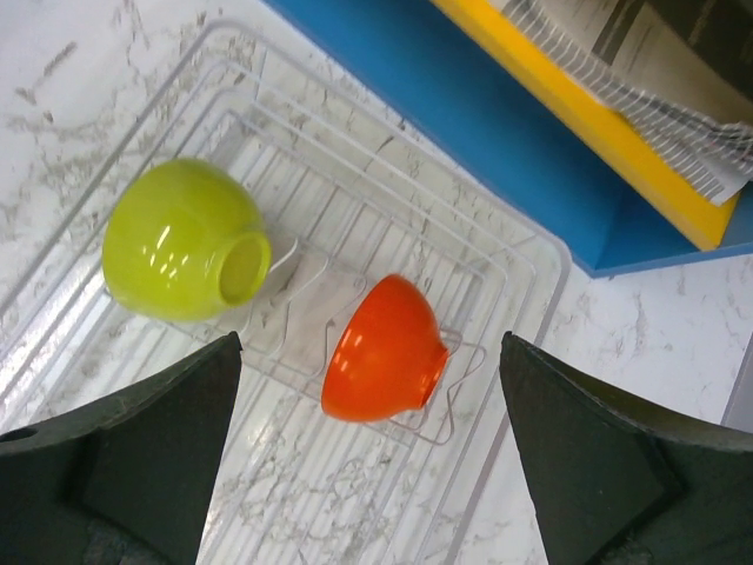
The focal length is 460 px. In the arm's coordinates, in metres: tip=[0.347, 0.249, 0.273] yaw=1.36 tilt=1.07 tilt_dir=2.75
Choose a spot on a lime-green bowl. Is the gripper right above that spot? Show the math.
Lime-green bowl: pixel (186, 250)
Where the gripper would land: (275, 360)
Error right in the image ≈ -0.066 m
Error up in the image ≈ 0.060 m
Image right, in the arm's axes = (cos(yaw), sin(yaw)) = (cos(1.36), sin(1.36)) = (0.209, 0.978)
Image up, in the arm's axes = (-sin(yaw), cos(yaw)) = (-0.978, 0.209)
Move = error right * image right + error up * image up = -0.066 * (0.209, 0.978) + 0.060 * (-0.978, 0.209) = (-0.072, -0.052) m
Goal = tip + move = (0.347, 0.249) + (-0.072, -0.052) = (0.275, 0.197) m
Distance to move = sqrt((-0.072)^2 + (-0.052)^2) = 0.089 m
Lined up (within 0.02 m)? 0.089 >= 0.02, so no
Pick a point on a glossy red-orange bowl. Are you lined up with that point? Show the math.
Glossy red-orange bowl: pixel (391, 353)
Where the gripper would land: (275, 360)
Error right in the image ≈ 0.057 m
Error up in the image ≈ 0.002 m
Image right, in the arm's axes = (cos(yaw), sin(yaw)) = (cos(1.36), sin(1.36)) = (0.209, 0.978)
Image up, in the arm's axes = (-sin(yaw), cos(yaw)) = (-0.978, 0.209)
Move = error right * image right + error up * image up = 0.057 * (0.209, 0.978) + 0.002 * (-0.978, 0.209) = (0.010, 0.056) m
Goal = tip + move = (0.347, 0.249) + (0.010, 0.056) = (0.357, 0.305) m
Distance to move = sqrt(0.010^2 + 0.056^2) = 0.057 m
Lined up (within 0.02 m)? 0.057 >= 0.02, so no
